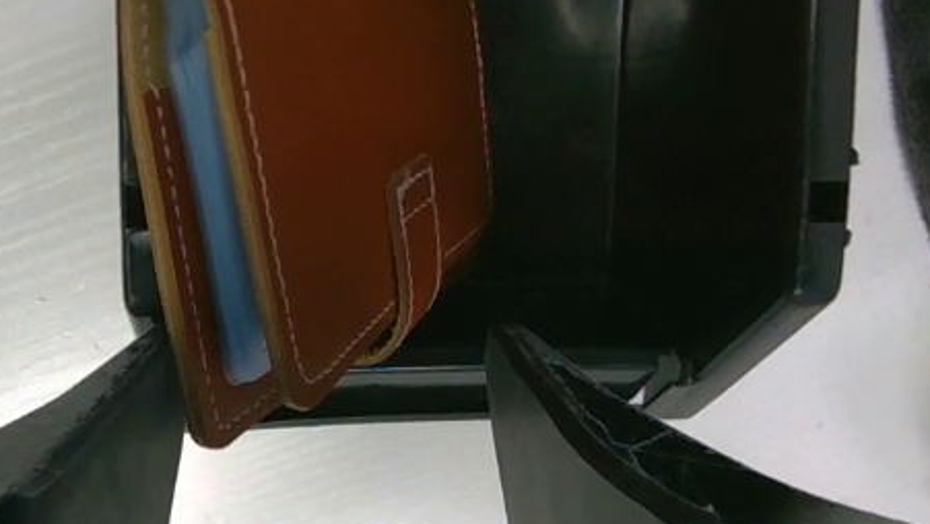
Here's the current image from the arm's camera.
Bucketing x into two bins where bin 0 is the right half, which does the wallet at (295,27) fall in, column 0 or column 1?
[a] column 0
[b] column 1
b
Which side of centre would the black tray at (667,27) appear on in a copy of this photo wrongly mirrored left-to-right once, left or right?
[a] right
[b] left
b
